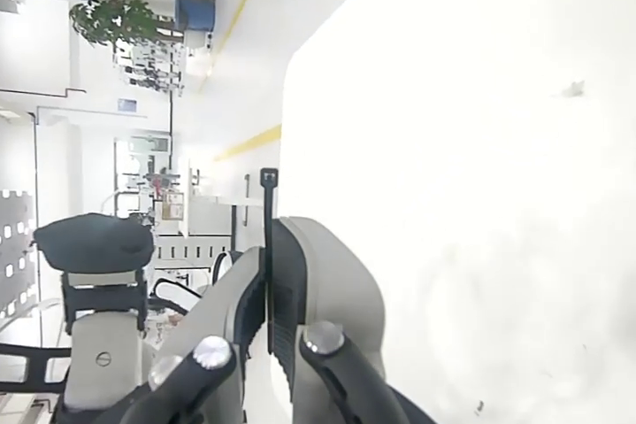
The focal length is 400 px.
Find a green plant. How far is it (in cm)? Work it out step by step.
Position in the image: (104, 21)
Edge pixels: (72, 23), (170, 18)
Size in the image = √((170 − 72)² + (23 − 18)²) = 98 px
Real size ≈ 121.8 cm
Depth = focal length × real size ÷ size in the image = 400 × 121.8 ÷ 98 = 497.1 cm
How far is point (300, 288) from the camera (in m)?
0.106
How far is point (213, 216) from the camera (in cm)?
380.8
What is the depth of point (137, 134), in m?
6.526
